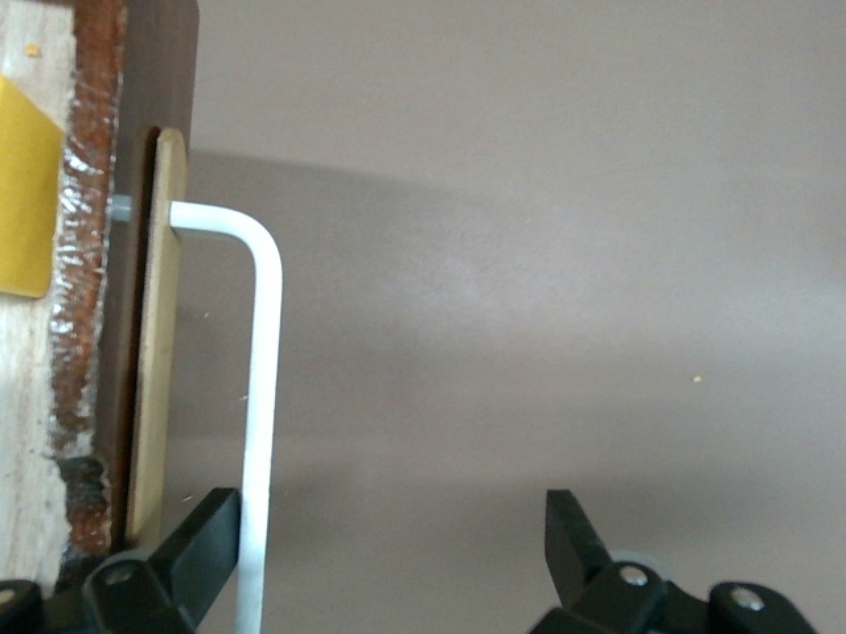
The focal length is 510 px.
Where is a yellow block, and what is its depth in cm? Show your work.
Location: (25, 186)
Endpoints: (31, 101), (31, 297)
Span in pixels = 297 - 101 = 196 px
Actual span ≈ 4.1 cm
Depth = focal length * actual span / span in pixels = 510 * 4.1 / 196 = 10.7 cm
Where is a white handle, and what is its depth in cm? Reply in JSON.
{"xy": [265, 396], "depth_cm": 13.4}
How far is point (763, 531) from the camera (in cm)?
39.3
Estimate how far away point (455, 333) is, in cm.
32.9
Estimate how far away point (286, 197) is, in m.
0.303
